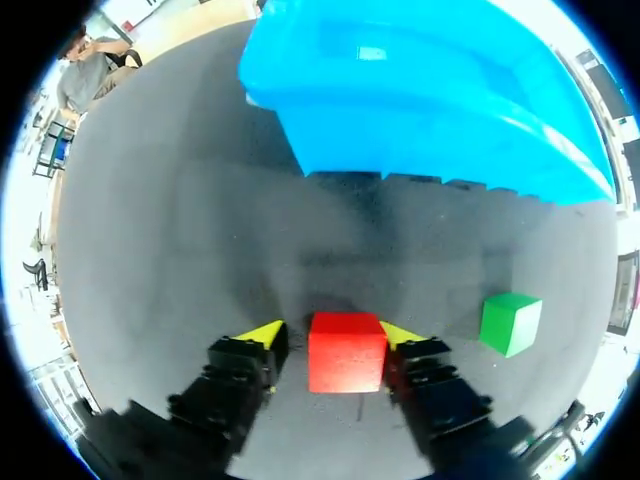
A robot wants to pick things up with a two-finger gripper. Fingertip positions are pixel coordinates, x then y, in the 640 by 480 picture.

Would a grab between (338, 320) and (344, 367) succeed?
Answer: No

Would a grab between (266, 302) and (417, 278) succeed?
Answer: No

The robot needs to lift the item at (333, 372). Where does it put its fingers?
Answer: [[288, 341], [398, 343]]

